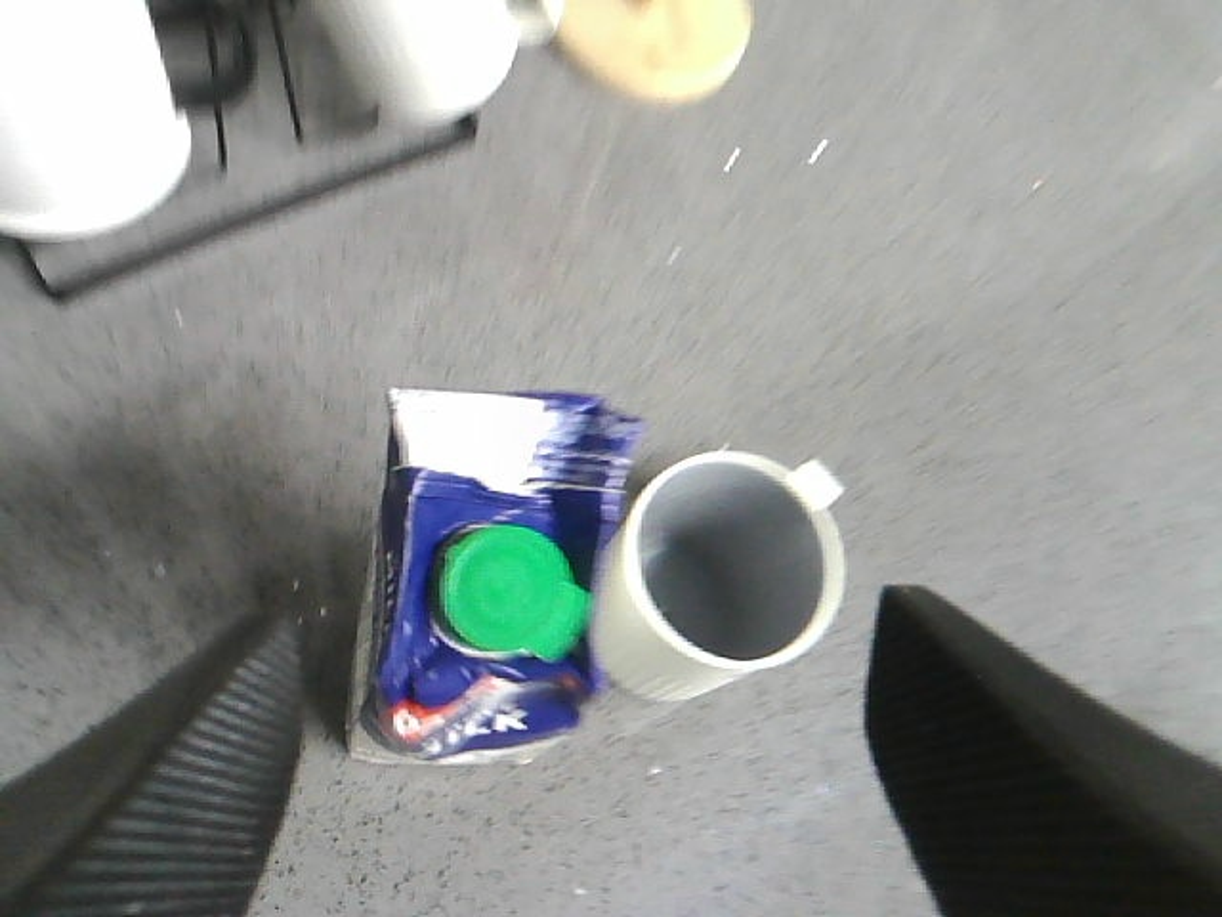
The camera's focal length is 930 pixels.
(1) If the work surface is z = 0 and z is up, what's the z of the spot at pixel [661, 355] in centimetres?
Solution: Its height is 0.0 cm.
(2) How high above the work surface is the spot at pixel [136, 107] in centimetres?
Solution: Its height is 11.9 cm.
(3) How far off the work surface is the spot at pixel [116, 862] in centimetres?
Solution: Its height is 33.7 cm.
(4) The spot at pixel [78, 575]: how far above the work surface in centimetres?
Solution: Its height is 0.0 cm.
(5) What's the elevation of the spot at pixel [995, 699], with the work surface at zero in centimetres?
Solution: It's 34.1 cm up.
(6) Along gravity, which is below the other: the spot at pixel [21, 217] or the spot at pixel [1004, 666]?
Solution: It's the spot at pixel [21, 217].
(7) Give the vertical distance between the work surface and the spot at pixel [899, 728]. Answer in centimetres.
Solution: Its height is 32.1 cm.
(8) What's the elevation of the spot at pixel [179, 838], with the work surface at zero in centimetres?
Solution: It's 32.8 cm up.
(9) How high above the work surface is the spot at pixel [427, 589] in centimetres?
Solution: Its height is 18.4 cm.
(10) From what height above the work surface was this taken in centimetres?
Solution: The camera is at 42.1 cm.
